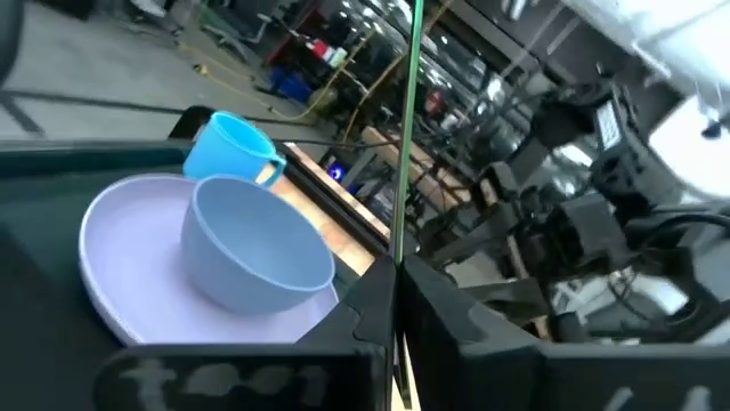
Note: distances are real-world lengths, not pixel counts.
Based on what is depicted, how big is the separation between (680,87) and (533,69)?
1.166 m

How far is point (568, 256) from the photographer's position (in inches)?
12.01

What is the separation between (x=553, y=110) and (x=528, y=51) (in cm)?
323.6

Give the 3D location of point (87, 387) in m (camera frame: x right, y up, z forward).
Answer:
(-0.161, -0.102, 0.210)

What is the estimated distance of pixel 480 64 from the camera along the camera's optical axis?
343.4cm

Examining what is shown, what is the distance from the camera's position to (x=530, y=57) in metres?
3.324

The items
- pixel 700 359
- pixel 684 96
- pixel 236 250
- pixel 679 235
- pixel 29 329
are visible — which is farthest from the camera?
pixel 684 96

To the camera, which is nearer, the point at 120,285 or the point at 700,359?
the point at 700,359

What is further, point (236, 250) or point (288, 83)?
point (288, 83)

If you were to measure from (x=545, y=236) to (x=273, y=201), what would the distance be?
0.866ft

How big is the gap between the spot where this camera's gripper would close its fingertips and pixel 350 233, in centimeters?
57.5

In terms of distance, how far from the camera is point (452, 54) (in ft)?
11.420

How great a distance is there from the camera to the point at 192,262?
0.949 ft

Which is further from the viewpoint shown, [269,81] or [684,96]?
[269,81]

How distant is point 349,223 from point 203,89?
9.544 ft

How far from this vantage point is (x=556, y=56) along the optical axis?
3.309 m

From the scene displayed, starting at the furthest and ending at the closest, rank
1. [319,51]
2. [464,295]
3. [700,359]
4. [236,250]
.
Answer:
1. [319,51]
2. [236,250]
3. [464,295]
4. [700,359]

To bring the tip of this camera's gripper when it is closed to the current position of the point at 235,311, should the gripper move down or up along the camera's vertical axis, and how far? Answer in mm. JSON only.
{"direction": "down", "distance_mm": 64}

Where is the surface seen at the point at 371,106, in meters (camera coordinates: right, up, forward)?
(0.037, 1.085, 3.902)

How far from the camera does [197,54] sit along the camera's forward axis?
3669mm

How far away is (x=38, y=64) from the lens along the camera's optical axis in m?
1.845

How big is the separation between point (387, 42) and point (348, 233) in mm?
3506

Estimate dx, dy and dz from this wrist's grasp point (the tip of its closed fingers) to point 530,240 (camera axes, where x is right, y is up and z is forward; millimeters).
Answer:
(132, -8, 210)

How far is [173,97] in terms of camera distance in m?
2.582

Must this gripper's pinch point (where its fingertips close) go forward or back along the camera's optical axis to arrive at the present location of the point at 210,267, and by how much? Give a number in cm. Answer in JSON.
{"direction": "forward", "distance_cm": 16.8}

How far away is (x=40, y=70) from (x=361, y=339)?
250.9 cm

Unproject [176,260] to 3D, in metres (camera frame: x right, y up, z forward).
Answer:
(-0.168, -0.045, 0.323)
